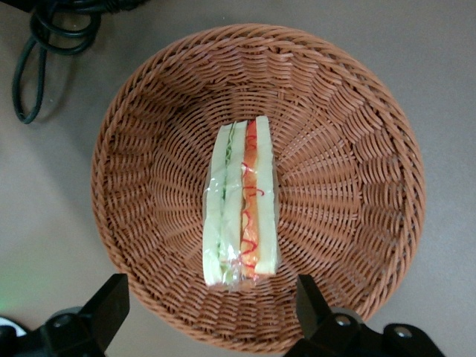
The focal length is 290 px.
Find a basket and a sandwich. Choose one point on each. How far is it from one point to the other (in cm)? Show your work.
Basket: at (358, 112), depth ≈ 23.0 cm
Sandwich: at (240, 209), depth ≈ 20.3 cm
Gap in the image plane ≈ 12.0 cm
Depth gap = 23.0 - 20.3 = 2.7 cm
Straight-line distance = √(gap in the image plane² + depth gap²) = √(12.0² + 2.7²) = 12.3 cm
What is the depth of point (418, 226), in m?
0.222
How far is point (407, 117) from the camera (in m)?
0.256
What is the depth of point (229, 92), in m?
0.274
